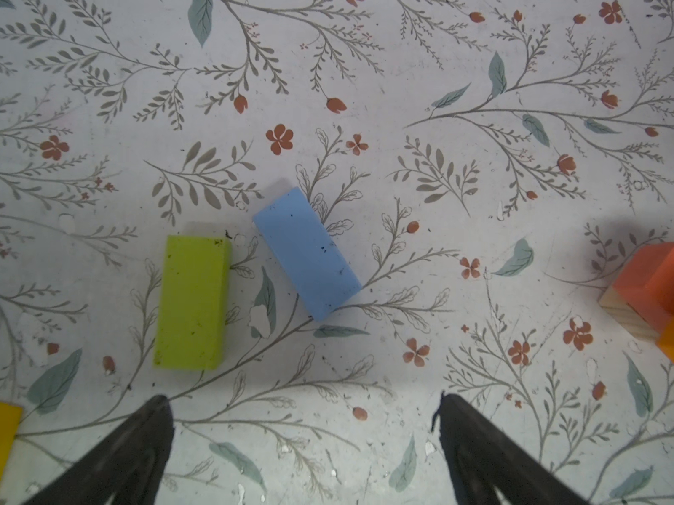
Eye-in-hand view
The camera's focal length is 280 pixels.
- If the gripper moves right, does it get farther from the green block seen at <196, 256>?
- yes
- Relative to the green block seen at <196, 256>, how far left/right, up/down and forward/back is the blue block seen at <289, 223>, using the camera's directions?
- right by 5 centimeters, up by 2 centimeters, forward by 0 centimeters
